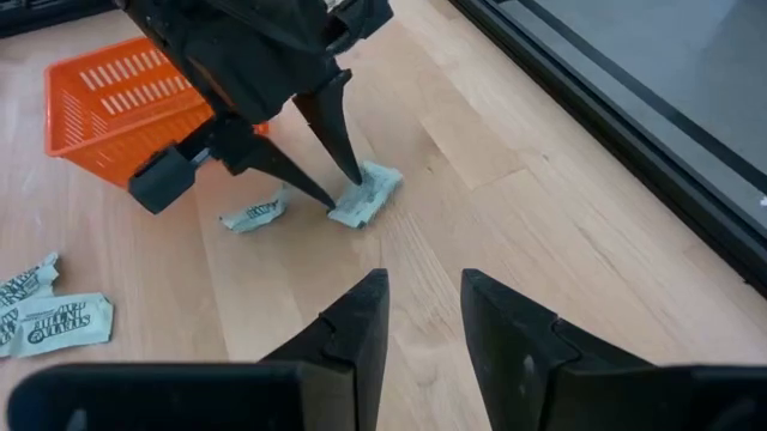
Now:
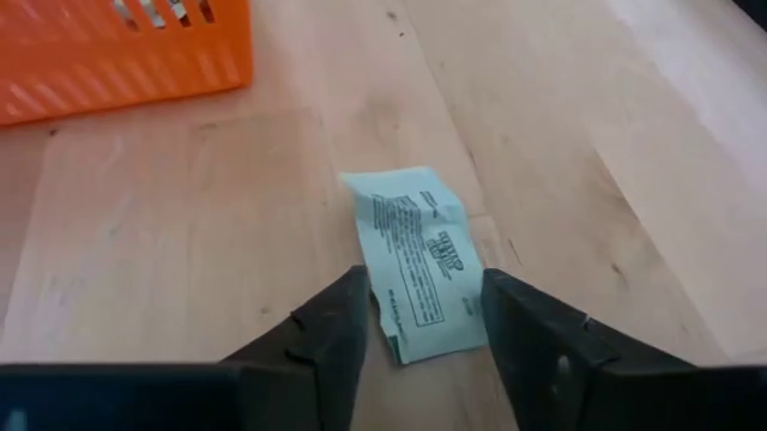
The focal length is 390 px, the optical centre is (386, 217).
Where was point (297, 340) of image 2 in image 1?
on the gripper
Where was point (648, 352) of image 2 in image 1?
on the gripper
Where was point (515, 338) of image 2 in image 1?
on the gripper
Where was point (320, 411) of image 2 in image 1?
on the gripper
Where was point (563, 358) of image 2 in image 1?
on the gripper
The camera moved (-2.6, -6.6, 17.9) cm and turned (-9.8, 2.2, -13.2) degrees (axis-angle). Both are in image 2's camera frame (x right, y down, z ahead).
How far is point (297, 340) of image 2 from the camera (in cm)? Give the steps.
Match in image 1: it moves with the camera, so can't triangulate
Depth ≈ 6.5 cm
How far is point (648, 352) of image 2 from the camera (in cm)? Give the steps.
Match in image 1: it moves with the camera, so can't triangulate
Depth ≈ 6.2 cm
